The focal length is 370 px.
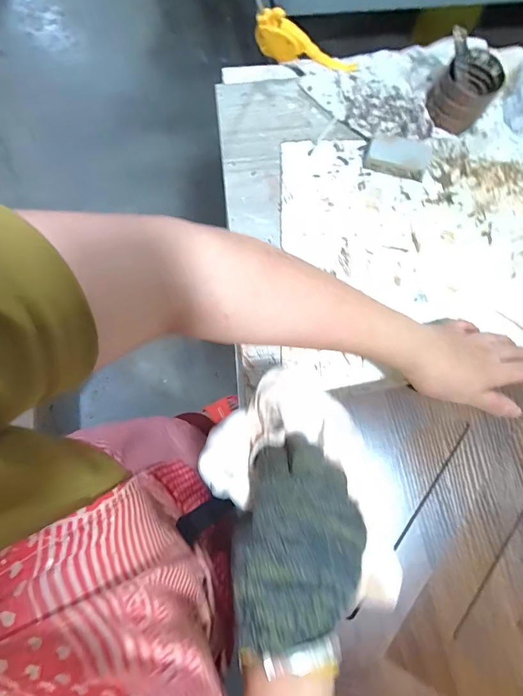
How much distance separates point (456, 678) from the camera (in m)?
0.308

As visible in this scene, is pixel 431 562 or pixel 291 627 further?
pixel 431 562

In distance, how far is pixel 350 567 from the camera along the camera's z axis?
0.244m

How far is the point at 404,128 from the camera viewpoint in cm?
44.9

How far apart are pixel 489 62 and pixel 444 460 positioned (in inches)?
17.18

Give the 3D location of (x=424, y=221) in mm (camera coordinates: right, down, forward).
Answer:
(188, -146, 426)

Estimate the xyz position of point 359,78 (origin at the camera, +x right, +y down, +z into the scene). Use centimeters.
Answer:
(12.3, -34.0, 46.7)

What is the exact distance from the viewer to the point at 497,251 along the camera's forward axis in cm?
42.2

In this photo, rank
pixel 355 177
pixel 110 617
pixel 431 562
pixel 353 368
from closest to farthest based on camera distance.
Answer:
pixel 110 617 < pixel 431 562 < pixel 353 368 < pixel 355 177

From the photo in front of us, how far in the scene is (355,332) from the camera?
0.267 meters

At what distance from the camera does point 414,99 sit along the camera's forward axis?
1.470 feet

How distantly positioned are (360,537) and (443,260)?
314mm

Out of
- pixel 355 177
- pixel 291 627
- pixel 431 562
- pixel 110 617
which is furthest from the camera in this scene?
pixel 355 177

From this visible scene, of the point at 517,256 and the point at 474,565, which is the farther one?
the point at 517,256

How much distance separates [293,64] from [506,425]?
49.8 cm

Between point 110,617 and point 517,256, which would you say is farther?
point 517,256

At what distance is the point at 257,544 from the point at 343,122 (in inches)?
18.32

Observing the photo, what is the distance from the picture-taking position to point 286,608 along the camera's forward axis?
0.226 m

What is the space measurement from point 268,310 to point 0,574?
0.171 meters

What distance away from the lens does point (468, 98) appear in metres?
0.400

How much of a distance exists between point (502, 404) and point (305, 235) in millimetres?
260

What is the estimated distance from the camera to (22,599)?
0.136m

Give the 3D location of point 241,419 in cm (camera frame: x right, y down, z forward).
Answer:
(-1.6, 5.9, 30.4)
